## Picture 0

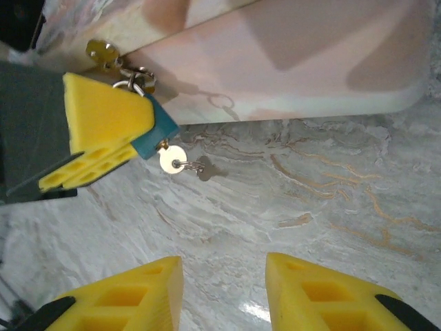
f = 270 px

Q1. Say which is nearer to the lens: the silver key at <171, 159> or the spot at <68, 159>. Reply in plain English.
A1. For the silver key at <171, 159> versus the spot at <68, 159>, closer to the camera is the spot at <68, 159>.

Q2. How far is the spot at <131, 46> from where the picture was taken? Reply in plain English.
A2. The image puts the spot at <131, 46> at a depth of 0.120 m.

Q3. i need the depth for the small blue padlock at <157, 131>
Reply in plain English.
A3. The image puts the small blue padlock at <157, 131> at a depth of 0.133 m.

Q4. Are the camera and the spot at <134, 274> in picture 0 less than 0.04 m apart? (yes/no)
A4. no

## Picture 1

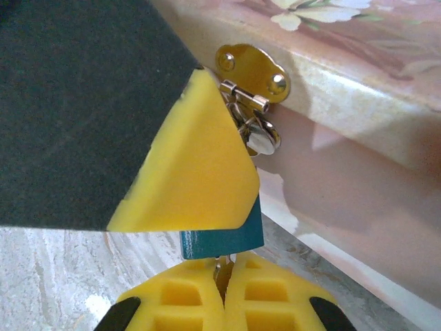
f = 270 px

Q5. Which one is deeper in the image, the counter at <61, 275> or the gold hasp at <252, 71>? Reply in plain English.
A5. Measured from the camera, the farther of the gold hasp at <252, 71> and the counter at <61, 275> is the counter.

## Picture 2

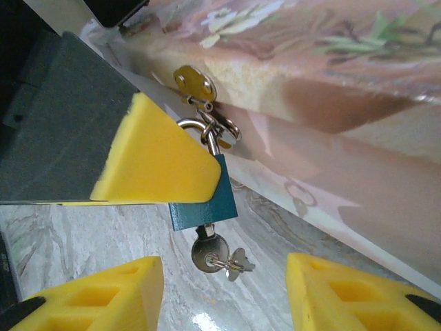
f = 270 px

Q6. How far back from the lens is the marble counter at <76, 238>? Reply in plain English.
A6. The estimated depth of the marble counter at <76, 238> from the camera is 0.326 m.

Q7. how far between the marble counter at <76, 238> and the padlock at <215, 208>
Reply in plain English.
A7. The segment joining the marble counter at <76, 238> and the padlock at <215, 208> has a length of 0.289 m.

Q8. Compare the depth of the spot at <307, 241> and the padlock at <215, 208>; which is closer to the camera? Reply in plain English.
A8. Looking at the spot at <307, 241> and the padlock at <215, 208>, the camera sits closer to the padlock at <215, 208>.

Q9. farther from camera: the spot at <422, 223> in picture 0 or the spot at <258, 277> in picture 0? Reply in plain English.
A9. Comparing the spot at <258, 277> in picture 0 and the spot at <422, 223> in picture 0, the more distant object is the spot at <258, 277> in picture 0.

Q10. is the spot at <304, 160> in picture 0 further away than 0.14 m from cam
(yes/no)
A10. yes

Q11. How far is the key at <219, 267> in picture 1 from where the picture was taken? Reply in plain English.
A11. The z-distance from the camera to the key at <219, 267> in picture 1 is 0.080 m.

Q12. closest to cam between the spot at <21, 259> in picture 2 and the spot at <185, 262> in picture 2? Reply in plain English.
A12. Of the spot at <185, 262> in picture 2 and the spot at <21, 259> in picture 2, the one nearer the lens is the spot at <185, 262> in picture 2.

